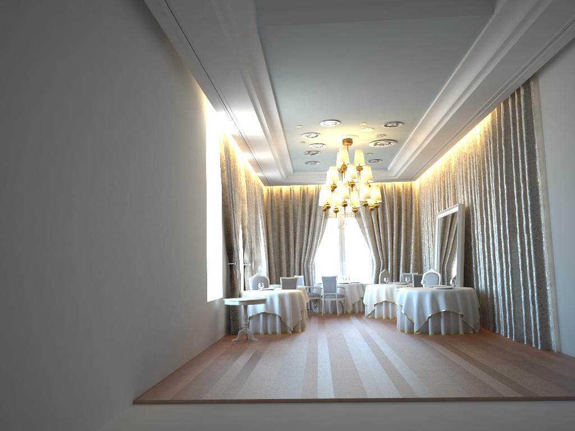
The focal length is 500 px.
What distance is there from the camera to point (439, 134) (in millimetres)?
10548

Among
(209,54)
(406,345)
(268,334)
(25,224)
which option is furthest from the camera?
(268,334)

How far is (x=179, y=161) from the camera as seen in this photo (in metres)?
7.05

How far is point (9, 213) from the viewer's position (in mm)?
3107

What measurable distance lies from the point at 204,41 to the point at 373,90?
3.53 metres

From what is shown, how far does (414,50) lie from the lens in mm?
7040

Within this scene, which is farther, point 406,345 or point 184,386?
point 406,345

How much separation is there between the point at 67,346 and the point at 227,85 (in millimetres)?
4811

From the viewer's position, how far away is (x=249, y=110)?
8667 millimetres

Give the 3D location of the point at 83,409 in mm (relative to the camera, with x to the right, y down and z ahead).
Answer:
(-1636, 1564, 4002)

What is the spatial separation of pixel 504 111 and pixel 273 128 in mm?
4452

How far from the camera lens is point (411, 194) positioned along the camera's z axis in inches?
645

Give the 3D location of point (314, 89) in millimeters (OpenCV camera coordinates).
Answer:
(463, -2142, 8463)

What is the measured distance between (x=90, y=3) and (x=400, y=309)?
314 inches

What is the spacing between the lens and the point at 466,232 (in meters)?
11.2

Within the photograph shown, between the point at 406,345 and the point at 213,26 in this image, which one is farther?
the point at 406,345

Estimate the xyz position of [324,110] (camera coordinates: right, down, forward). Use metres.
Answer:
(0.71, -2.03, 9.58)

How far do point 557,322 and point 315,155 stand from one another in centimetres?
760

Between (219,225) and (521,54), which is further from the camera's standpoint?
(219,225)

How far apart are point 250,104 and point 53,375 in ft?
18.9

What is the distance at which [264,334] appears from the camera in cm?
1006

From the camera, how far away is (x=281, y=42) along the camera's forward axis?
670cm

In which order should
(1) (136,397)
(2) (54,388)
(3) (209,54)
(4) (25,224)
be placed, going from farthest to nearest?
(3) (209,54) → (1) (136,397) → (2) (54,388) → (4) (25,224)
